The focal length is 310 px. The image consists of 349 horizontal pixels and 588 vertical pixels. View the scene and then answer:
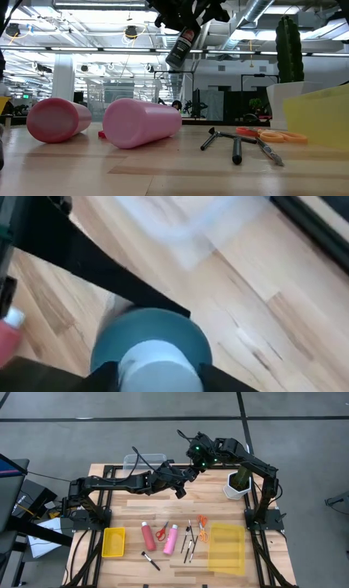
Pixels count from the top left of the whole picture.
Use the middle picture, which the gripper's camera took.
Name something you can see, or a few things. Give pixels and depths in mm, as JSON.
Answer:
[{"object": "white cap", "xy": [152, 377], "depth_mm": 95}]

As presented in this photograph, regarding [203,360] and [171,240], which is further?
[171,240]

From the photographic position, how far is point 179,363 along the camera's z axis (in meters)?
0.096

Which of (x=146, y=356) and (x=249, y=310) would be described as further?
(x=249, y=310)

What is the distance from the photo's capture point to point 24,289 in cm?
49.3

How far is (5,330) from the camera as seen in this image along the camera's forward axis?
16.83 inches

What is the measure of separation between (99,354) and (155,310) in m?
0.029

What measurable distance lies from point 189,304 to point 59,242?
0.332 metres

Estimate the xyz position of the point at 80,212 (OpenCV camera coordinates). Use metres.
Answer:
(-0.157, -0.134, 0.514)

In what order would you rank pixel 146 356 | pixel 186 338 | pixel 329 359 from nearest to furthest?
pixel 146 356 → pixel 186 338 → pixel 329 359

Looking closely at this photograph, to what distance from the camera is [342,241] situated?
42.1 cm

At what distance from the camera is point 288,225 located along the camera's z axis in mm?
451

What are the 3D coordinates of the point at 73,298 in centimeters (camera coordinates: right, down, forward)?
(-15.8, 0.6, 47.3)

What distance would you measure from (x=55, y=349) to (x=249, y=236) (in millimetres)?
326

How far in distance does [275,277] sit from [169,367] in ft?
1.201

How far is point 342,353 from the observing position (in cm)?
39.7

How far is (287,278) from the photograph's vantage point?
432 mm

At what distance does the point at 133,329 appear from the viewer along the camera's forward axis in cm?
12.2
